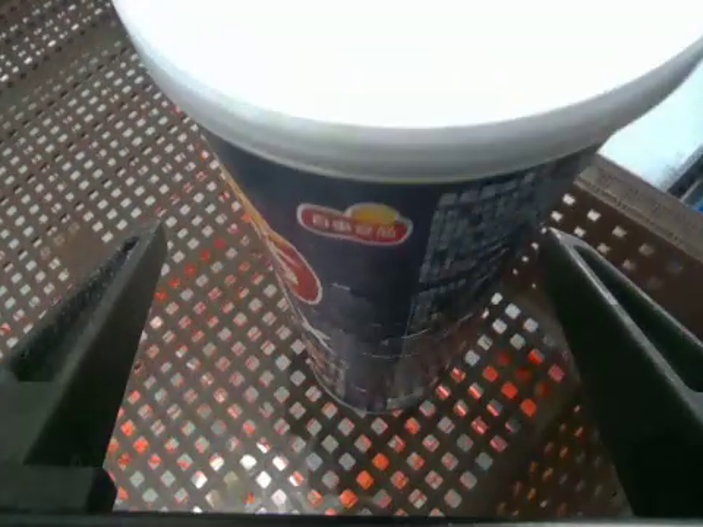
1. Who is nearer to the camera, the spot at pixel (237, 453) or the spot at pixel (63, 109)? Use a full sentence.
In the comparison between the spot at pixel (237, 453) and the spot at pixel (63, 109), the closer to the camera is the spot at pixel (237, 453).
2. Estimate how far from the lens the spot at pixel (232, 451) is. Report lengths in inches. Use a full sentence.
The z-distance from the camera to the spot at pixel (232, 451) is 8.9 in.
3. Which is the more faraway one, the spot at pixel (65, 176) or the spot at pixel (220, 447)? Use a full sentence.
Comparing the spot at pixel (65, 176) with the spot at pixel (220, 447), the object at greater depth is the spot at pixel (65, 176).
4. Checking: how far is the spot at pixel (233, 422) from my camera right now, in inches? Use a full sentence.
Seen from the camera, the spot at pixel (233, 422) lies at a depth of 9.1 in.
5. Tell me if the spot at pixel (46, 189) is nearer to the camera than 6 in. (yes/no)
no
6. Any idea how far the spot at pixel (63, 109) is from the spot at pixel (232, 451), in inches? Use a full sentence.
The distance from the spot at pixel (63, 109) to the spot at pixel (232, 451) is 9.6 in.
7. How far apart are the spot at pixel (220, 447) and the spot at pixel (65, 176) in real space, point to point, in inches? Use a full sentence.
The distance of the spot at pixel (220, 447) from the spot at pixel (65, 176) is about 7.5 in.
